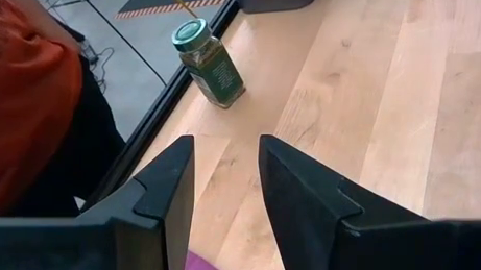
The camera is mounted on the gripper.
Input: Determine the length of the green-lidded jar. (Unit: cm)
Output: About 11.3 cm.
Input: How wide does the hand have to open to take the green-lidded jar in cm?
Output: About 4.7 cm.
Input: camera to the green-lidded jar distance pls
(Unit: cm)
Output: About 38.6 cm.
